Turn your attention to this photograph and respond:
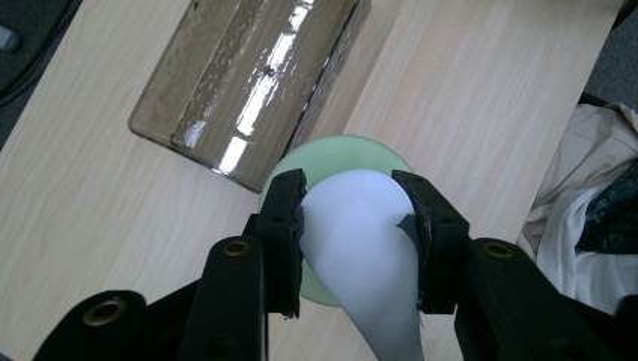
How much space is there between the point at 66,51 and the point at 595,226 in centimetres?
67.7

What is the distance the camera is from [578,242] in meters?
0.38

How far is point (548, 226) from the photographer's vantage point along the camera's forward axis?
372 millimetres

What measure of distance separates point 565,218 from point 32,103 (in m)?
0.65

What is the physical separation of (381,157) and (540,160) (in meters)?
0.29

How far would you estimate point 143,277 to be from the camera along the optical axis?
380mm

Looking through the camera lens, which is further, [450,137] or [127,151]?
[127,151]

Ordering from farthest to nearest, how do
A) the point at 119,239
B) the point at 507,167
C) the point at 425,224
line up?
1. the point at 119,239
2. the point at 507,167
3. the point at 425,224

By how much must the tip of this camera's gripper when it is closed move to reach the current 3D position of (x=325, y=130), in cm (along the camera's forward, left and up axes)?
(26.7, 0.2, 6.6)

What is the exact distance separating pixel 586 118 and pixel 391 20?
0.878ft

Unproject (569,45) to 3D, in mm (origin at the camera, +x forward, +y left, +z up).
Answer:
(368, -284, 153)

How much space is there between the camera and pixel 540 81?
0.37 meters

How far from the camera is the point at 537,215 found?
385 mm

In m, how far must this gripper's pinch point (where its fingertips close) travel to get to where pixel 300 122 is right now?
0.20

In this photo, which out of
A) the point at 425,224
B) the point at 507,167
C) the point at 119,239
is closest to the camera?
the point at 425,224

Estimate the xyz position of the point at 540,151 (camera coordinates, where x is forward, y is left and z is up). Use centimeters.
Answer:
(36.0, -24.6, 3.3)

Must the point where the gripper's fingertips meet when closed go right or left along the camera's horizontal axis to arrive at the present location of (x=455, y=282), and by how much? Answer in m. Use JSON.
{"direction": "right", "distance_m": 0.024}

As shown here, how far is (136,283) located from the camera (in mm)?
380

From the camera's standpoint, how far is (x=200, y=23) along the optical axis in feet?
1.15

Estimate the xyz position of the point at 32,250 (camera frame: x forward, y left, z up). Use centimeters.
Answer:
(39.4, 34.9, -8.5)

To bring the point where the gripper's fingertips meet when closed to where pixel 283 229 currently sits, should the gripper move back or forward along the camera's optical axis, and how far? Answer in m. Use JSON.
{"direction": "back", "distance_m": 0.037}

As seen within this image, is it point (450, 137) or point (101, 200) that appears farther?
point (101, 200)

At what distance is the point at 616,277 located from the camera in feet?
1.14

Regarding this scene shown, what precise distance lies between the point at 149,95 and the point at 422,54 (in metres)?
0.30

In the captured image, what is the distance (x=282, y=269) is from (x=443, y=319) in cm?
33.7

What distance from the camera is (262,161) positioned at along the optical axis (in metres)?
0.38

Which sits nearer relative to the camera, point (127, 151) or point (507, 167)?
point (507, 167)
